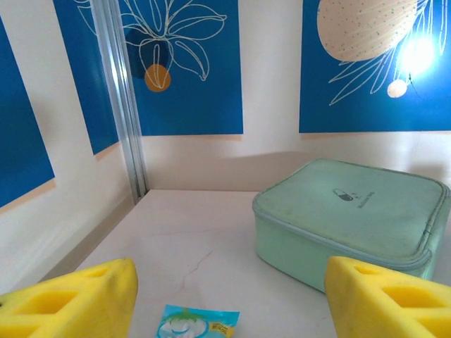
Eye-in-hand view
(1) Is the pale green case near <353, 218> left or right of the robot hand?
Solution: Should be right.
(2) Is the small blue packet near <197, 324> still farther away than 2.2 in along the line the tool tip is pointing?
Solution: yes
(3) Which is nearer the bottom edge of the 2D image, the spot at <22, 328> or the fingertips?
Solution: The spot at <22, 328> is closer to the bottom edge than the fingertips.
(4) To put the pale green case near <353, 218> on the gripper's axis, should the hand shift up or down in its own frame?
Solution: For pointing at the pale green case near <353, 218>, the required vertical shift in gripper coordinates is down.
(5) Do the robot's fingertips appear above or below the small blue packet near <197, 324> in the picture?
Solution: In the picture, the robot's fingertips are above the small blue packet near <197, 324>.
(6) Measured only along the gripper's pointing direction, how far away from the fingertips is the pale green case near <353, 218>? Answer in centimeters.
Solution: I'd say 23.0 cm.
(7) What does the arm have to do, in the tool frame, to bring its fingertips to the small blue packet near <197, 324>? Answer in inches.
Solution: Shift 1.4 in left, 8.7 in down and 5.3 in forward.
